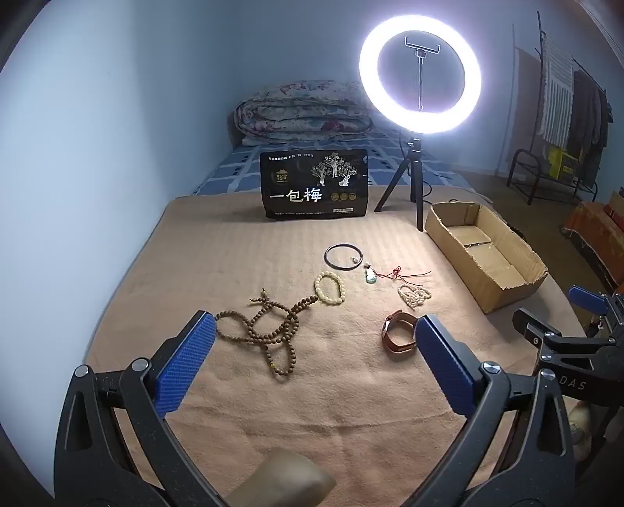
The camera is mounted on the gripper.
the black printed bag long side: 236mm
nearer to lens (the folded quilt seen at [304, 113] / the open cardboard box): The open cardboard box
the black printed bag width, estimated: 148mm
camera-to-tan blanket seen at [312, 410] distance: 233mm
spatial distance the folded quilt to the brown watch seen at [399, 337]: 1099mm
